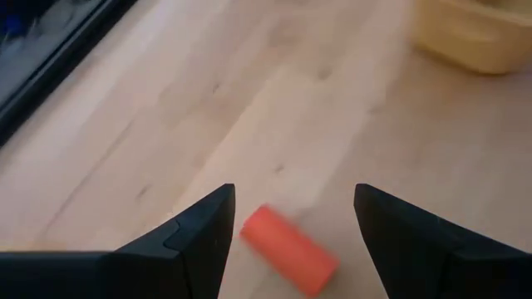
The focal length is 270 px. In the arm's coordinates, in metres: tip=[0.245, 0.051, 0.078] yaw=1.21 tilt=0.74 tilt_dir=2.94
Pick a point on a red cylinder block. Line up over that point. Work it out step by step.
Red cylinder block: pixel (288, 250)
Where the gripper would land: (300, 225)
Error right in the image ≈ -0.007 m
Error up in the image ≈ -0.019 m
Image right, in the arm's axes = (cos(yaw), sin(yaw)) = (cos(1.21), sin(1.21)) = (0.353, 0.936)
Image up, in the arm's axes = (-sin(yaw), cos(yaw)) = (-0.936, 0.353)
Move = error right * image right + error up * image up = -0.007 * (0.353, 0.936) + (-0.019) * (-0.936, 0.353) = (0.015, -0.013) m
Goal = tip + move = (0.245, 0.051) + (0.015, -0.013) = (0.260, 0.038) m
Length of the move = sqrt(0.015^2 + (-0.013)^2) = 0.01985 m
Lined up before the move (within 0.02 m)? 0.01985 < 0.02, so yes
